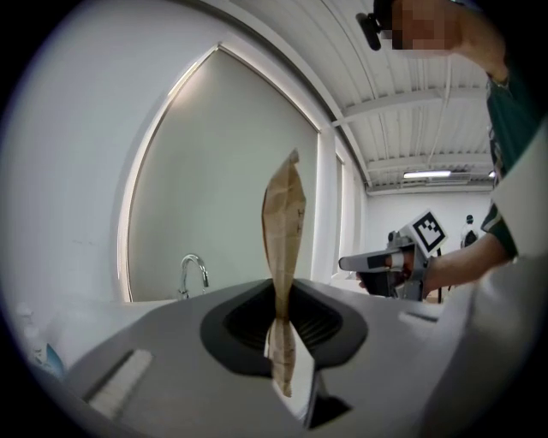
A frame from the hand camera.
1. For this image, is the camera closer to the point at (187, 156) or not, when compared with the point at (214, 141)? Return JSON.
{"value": true}
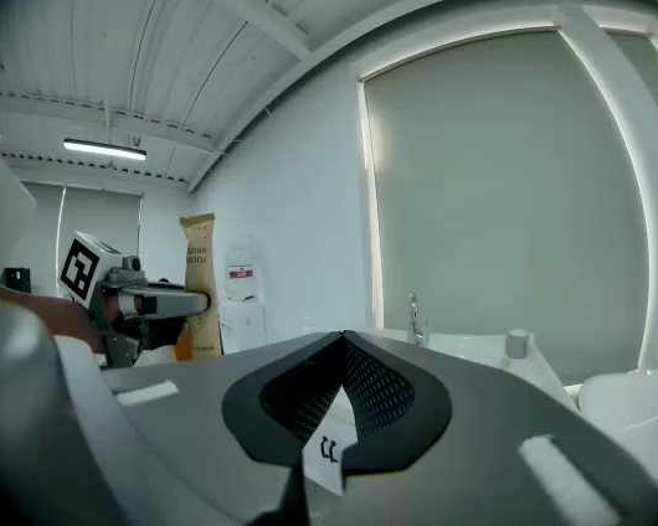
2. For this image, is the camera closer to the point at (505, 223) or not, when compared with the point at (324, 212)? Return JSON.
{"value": true}
